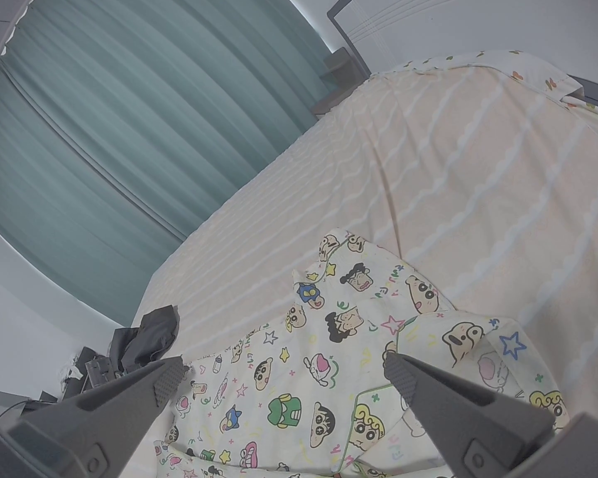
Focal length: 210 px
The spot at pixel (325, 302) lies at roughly 0.32 m from the camera.
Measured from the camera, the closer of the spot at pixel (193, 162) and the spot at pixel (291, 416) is the spot at pixel (291, 416).
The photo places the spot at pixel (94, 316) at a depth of 1.67 m.
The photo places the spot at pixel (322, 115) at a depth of 1.32 m.
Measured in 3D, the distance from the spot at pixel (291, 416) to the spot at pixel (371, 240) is 0.28 m.
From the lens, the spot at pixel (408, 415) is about 0.16 m away.
